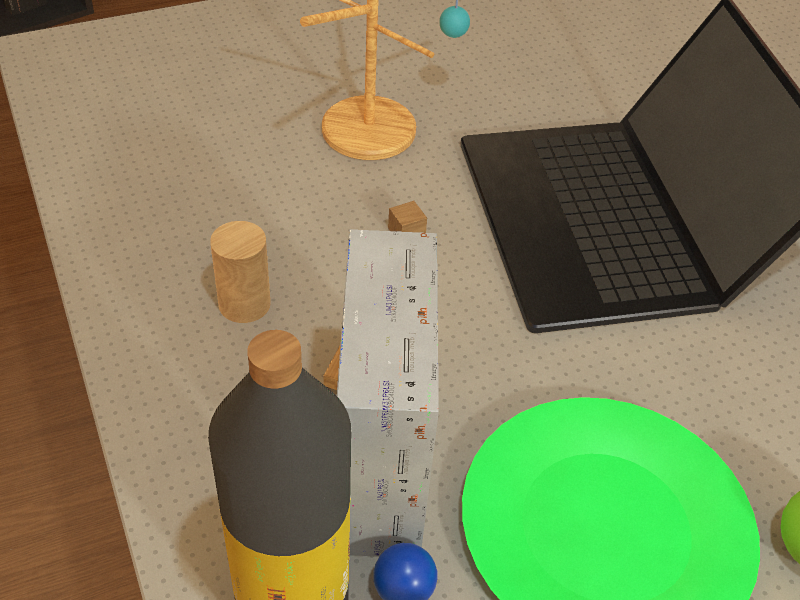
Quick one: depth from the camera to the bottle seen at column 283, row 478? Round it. approx. 23 inches
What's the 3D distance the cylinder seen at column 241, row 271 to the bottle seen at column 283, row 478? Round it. approx. 15 inches
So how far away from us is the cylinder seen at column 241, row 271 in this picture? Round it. approx. 37 inches
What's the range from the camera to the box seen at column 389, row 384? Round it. approx. 27 inches
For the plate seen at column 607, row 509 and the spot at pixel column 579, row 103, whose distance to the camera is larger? the spot at pixel column 579, row 103
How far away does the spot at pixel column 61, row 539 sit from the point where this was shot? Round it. approx. 58 inches
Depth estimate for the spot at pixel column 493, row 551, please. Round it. approx. 32 inches
